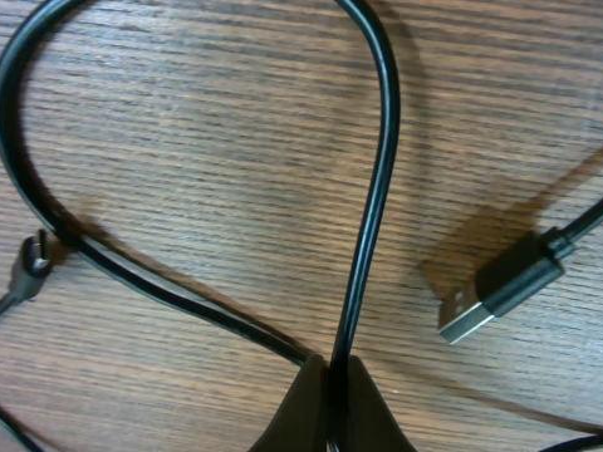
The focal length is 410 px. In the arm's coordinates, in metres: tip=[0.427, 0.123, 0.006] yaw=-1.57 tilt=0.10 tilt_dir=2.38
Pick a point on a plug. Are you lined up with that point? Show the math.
Plug: pixel (524, 269)
Going straight down, the gripper lands at: (338, 327)
Gap right in the picture ≈ 0.039 m
Gap up in the picture ≈ 0.027 m
Picture right, in the arm's axes = (cos(yaw), sin(yaw)) = (cos(-1.57), sin(-1.57)) = (0.001, -1.000)
Picture up, in the arm's axes = (-sin(yaw), cos(yaw)) = (1.000, 0.001)
Move = gap right * picture right + gap up * picture up = 0.039 * (0.001, -1.000) + 0.027 * (1.000, 0.001) = (0.027, -0.039) m
New position = tip + move = (0.427, 0.123) + (0.027, -0.039) = (0.454, 0.084) m
Distance to move = sqrt(0.027^2 + (-0.039)^2) = 0.047 m
Lined up (within 0.02 m)? 0.047 >= 0.02, so no
